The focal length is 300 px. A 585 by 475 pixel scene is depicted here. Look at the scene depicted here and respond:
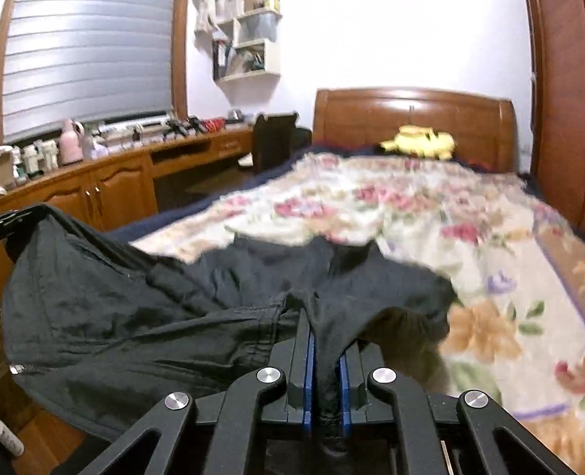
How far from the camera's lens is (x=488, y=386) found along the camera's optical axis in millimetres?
284

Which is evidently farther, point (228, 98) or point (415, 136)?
point (228, 98)

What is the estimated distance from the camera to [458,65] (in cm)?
159.3

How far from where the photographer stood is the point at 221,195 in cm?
134.4

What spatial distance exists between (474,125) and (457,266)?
1510 millimetres

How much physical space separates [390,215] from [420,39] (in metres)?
1.531

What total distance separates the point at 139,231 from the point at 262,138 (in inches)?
36.25

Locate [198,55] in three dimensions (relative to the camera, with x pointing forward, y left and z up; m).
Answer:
(2.060, 0.785, 1.446)

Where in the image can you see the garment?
(132,298)

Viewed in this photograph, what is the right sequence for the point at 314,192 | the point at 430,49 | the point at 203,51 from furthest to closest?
1. the point at 203,51
2. the point at 430,49
3. the point at 314,192

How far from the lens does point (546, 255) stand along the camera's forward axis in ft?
1.851

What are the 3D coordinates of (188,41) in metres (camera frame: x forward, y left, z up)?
(1.925, 0.847, 1.516)

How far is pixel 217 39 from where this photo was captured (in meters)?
2.098

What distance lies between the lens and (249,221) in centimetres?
102.9

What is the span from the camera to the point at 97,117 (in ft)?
5.098

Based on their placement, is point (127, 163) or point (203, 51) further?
point (203, 51)

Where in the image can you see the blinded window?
(89, 37)

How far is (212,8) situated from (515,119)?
2.346 metres

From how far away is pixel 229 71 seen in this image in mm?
2216
